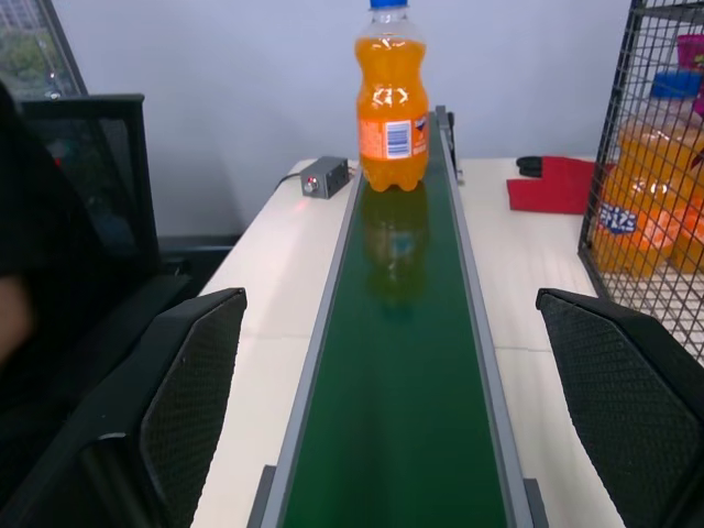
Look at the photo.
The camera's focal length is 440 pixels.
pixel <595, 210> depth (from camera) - 38.5 centimeters
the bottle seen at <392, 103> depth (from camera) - 36.8 centimeters
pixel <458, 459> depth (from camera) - 16.6 centimeters
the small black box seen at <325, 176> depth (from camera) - 59.7 centimeters
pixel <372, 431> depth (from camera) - 18.1 centimeters
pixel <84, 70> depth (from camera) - 89.4 centimeters
